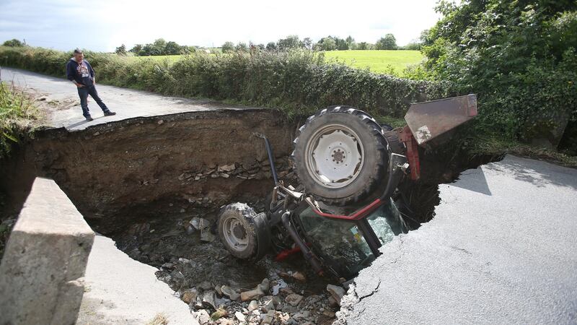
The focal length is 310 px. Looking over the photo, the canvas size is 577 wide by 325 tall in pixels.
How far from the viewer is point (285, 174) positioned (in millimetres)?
8672

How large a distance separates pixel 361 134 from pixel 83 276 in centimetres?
351

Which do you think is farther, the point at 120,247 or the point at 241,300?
the point at 120,247

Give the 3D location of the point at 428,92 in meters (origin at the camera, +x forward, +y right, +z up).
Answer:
(6.79, 3.10, 1.54)

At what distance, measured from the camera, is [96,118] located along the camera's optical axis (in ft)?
24.7

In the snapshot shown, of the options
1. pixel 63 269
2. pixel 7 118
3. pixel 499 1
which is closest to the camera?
pixel 63 269

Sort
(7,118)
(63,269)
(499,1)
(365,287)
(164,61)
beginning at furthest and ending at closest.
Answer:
1. (164,61)
2. (499,1)
3. (7,118)
4. (365,287)
5. (63,269)

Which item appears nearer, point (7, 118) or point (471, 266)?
point (471, 266)

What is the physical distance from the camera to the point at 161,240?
729cm

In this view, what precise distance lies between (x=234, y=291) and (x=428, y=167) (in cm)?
466

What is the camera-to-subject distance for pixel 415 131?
4707 millimetres

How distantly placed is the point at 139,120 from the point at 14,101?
111 inches

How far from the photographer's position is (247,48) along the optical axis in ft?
35.5

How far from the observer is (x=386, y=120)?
23.9 ft

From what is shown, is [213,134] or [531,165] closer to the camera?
[531,165]

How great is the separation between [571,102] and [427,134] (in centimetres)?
329

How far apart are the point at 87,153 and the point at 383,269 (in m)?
6.69

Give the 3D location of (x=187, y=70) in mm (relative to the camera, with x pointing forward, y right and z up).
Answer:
(11523, -3773, 3448)

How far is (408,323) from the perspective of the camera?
96.5 inches

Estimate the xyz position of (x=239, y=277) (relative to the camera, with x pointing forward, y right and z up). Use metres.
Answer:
(5.88, -0.95, -2.20)

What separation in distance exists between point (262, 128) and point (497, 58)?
18.5ft

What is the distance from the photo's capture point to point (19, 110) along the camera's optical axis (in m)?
6.79

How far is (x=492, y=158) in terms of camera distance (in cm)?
584
